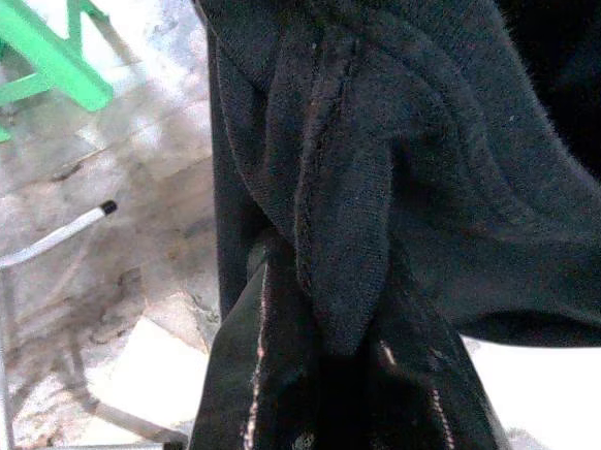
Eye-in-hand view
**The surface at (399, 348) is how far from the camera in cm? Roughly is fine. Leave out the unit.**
6

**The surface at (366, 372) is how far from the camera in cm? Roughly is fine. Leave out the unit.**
6

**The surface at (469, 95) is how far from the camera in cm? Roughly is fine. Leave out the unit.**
6

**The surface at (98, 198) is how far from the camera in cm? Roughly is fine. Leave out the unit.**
92

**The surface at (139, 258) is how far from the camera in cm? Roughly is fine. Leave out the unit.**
86

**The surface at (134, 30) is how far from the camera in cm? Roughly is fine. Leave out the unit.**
108

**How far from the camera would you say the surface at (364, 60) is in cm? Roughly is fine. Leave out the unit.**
6

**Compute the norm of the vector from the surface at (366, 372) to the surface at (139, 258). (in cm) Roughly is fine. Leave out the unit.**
87

